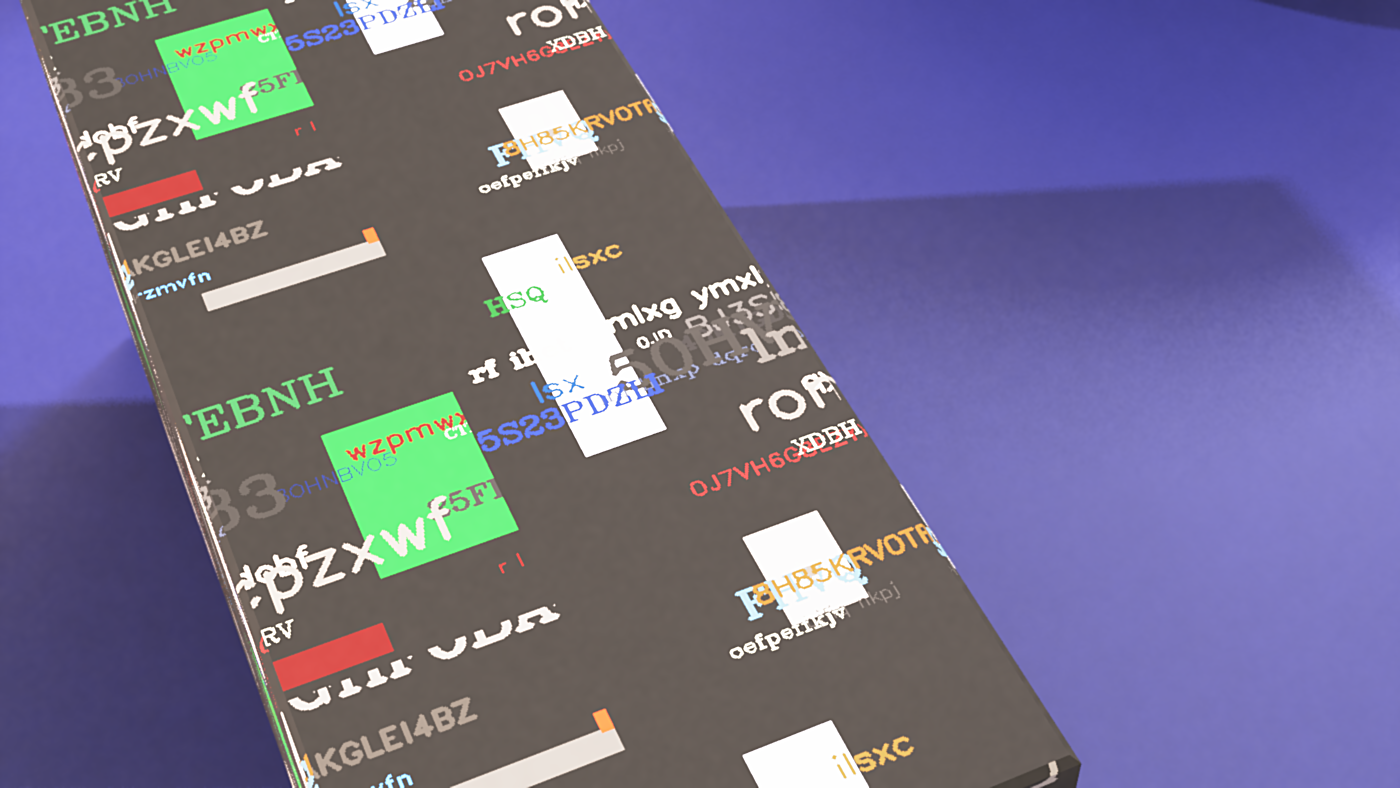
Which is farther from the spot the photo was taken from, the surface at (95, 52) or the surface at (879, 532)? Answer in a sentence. When the surface at (95, 52) and the surface at (879, 532) are compared by camera distance, the farther is the surface at (95, 52).
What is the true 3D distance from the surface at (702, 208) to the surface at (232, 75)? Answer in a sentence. Going straight from the surface at (702, 208) to the surface at (232, 75) covers 2.3 inches.
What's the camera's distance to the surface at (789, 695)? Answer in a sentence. The camera depth at the surface at (789, 695) is 7.3 inches.
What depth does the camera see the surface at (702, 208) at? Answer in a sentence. Measured from the camera, the surface at (702, 208) is 8.9 inches away.
